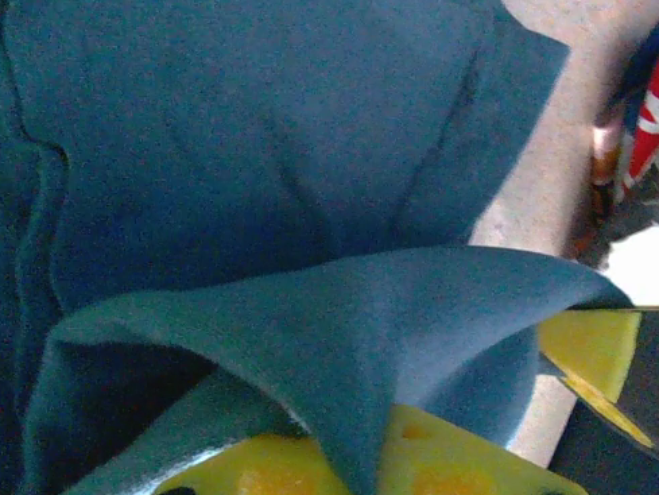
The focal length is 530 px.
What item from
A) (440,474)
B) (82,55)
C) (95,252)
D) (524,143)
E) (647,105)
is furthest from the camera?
(647,105)

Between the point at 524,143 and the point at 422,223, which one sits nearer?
the point at 422,223

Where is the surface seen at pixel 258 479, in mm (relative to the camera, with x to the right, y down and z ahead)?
(-9, 30, 69)

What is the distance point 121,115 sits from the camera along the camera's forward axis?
14.8cm

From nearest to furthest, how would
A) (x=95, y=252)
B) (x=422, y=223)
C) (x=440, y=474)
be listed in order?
(x=440, y=474) → (x=95, y=252) → (x=422, y=223)

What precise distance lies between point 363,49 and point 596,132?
263 millimetres

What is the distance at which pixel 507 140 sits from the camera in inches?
11.20

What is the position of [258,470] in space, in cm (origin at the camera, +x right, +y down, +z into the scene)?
(-0.9, 3.0, 7.1)

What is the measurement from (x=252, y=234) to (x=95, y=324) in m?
0.07

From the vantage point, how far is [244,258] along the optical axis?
0.20 m

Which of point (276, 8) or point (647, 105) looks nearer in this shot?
point (276, 8)

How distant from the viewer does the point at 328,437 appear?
0.259ft

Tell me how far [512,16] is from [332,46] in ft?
0.39

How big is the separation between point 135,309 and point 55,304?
0.127ft

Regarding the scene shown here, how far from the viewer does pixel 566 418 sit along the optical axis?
2.095 ft

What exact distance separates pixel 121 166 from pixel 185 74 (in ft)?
0.11

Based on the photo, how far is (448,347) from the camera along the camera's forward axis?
0.467 ft

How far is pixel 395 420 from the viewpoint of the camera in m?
0.08

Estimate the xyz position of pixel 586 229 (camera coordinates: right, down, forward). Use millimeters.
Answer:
(228, -15, 449)

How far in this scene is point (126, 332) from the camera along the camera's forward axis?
0.442ft

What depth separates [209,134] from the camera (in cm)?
16.9

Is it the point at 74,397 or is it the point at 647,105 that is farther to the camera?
the point at 647,105

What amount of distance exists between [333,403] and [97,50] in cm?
11.2
